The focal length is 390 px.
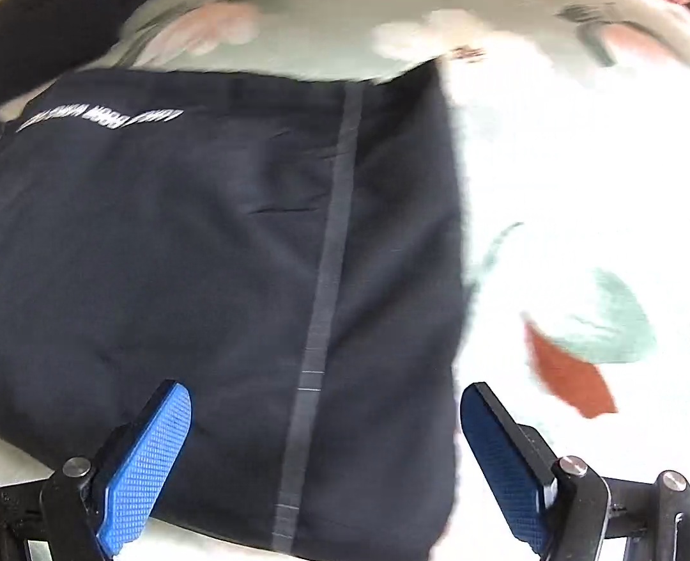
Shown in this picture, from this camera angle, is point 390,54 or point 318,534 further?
point 390,54

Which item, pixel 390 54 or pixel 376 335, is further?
pixel 390 54

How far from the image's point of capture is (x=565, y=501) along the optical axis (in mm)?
65

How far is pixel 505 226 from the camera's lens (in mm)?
304

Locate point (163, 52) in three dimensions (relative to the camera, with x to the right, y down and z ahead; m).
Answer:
(-0.244, -0.311, 0.430)

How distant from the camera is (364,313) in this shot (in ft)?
0.720

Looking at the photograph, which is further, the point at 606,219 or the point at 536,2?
the point at 536,2

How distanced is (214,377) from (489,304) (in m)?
0.186

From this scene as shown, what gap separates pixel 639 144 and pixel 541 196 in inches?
7.26

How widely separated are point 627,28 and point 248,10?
62.2 centimetres

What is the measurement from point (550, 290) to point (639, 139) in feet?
0.880

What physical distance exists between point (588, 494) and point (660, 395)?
0.850 feet

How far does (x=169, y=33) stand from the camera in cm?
45.4

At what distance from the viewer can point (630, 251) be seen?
287mm

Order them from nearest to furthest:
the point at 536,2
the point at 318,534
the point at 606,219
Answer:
the point at 318,534 → the point at 606,219 → the point at 536,2

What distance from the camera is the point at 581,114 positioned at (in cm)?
35.5

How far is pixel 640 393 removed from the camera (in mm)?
228

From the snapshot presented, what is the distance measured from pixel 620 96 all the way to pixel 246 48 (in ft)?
1.547

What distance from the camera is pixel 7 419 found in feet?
0.537

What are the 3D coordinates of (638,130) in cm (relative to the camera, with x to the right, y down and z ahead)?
(35.1, -17.8, 34.7)

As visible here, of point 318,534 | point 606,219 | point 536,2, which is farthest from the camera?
point 536,2

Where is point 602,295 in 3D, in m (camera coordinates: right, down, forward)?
(0.204, 0.011, 0.263)

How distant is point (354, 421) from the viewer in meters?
0.193
